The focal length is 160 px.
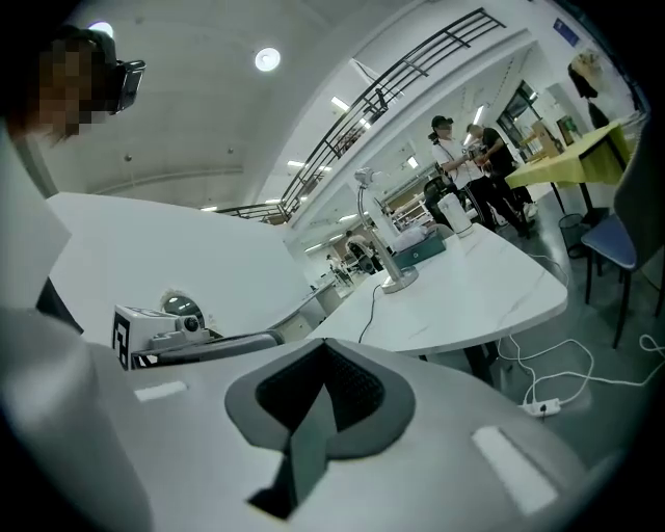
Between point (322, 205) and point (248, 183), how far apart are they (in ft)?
12.803

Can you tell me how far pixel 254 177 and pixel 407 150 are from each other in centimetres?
530.0

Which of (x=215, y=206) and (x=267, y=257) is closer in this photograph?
(x=267, y=257)

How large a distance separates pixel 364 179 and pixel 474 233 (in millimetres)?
481

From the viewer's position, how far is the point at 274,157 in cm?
445.6

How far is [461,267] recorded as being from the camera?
0.351m

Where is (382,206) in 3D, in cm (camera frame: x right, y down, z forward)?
(114.7, -121.8, 311.9)

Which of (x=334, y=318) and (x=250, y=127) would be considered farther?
(x=250, y=127)

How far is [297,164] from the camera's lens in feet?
20.069

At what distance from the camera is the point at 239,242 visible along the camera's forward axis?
202.0 cm

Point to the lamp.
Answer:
[379, 234]

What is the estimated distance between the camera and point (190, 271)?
1464 millimetres

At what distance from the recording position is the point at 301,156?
5843 millimetres

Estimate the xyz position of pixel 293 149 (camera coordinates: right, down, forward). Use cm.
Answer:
(-135.5, -444.7, 523.7)

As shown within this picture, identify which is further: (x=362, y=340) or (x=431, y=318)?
(x=362, y=340)

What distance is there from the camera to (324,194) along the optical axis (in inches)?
145.86

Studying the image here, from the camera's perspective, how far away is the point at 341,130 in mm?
3013

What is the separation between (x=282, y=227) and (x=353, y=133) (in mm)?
3337
